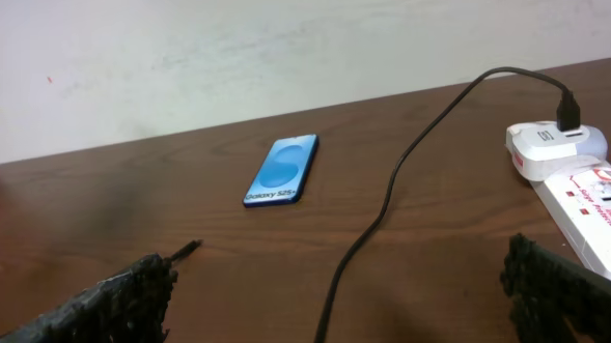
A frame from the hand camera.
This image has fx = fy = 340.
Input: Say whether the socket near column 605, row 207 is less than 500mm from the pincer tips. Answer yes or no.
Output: Yes
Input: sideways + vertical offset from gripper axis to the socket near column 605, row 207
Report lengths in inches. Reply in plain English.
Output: The sideways and vertical offset from the gripper's axis to the socket near column 605, row 207 is 8.3in right and 2.8in down.
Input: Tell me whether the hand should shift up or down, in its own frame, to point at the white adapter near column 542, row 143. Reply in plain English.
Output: In gripper coordinates, the vertical direction toward the white adapter near column 542, row 143 is down.
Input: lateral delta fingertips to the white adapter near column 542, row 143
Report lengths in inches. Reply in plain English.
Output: The lateral offset of the white adapter near column 542, row 143 from the gripper fingertips is 7.4in right.
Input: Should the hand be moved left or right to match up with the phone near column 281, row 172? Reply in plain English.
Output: To line up with the phone near column 281, row 172, the gripper must shift left.
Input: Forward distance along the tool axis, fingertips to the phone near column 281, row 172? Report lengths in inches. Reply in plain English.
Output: Measured along the approach axis, the fingertips are short of the phone near column 281, row 172 by 12.8in.
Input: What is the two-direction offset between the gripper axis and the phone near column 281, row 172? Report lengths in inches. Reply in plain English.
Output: To center the phone near column 281, row 172 on the tool axis, the gripper moves 2.4in left and 5.4in down.
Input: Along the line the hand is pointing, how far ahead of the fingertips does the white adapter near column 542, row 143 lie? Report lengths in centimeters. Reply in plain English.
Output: Moving straight along its axis, the tool tip reaches the level of the white adapter near column 542, row 143 after 20.1cm.
